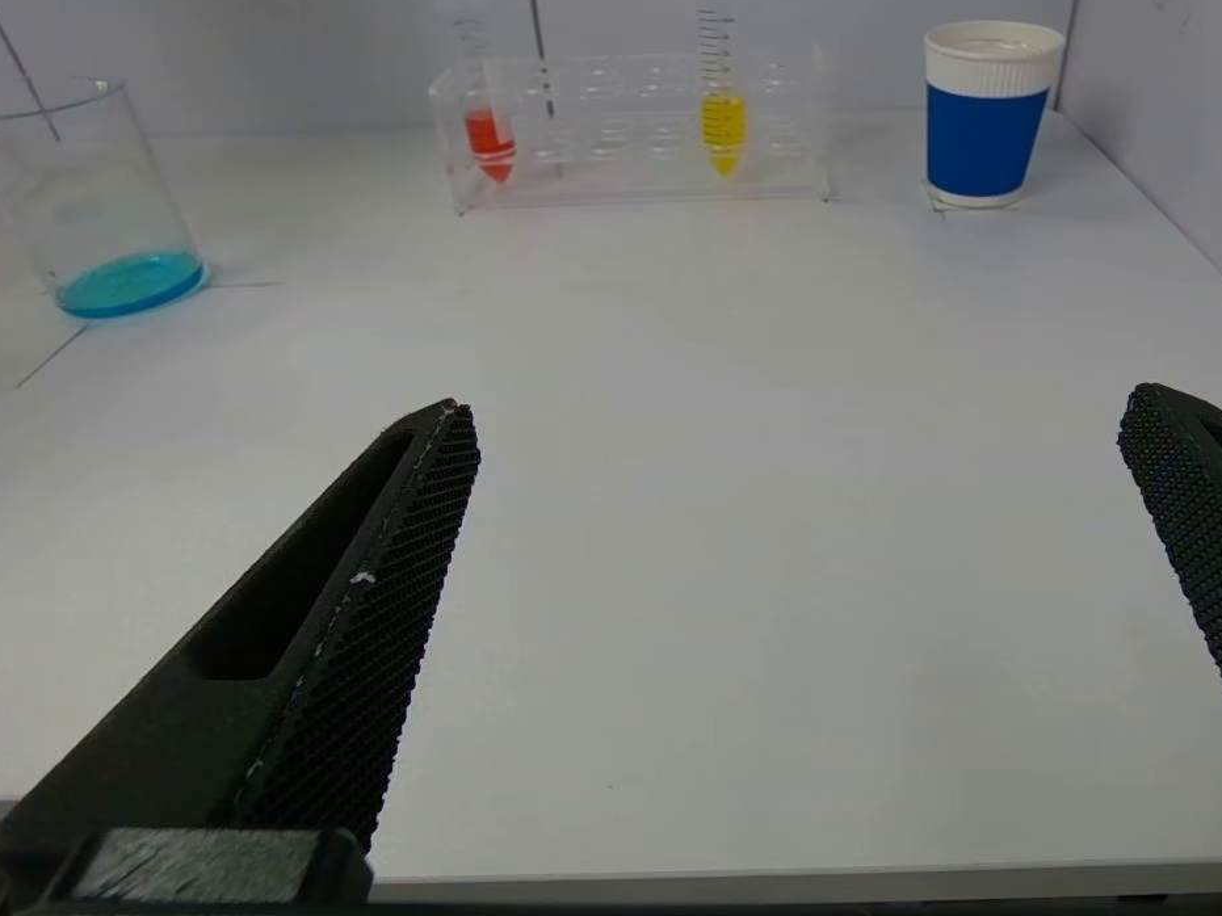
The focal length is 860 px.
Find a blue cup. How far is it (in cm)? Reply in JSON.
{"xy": [992, 58], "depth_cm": 44.8}
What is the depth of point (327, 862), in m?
0.062
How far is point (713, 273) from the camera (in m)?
0.456
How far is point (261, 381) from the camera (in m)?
0.387
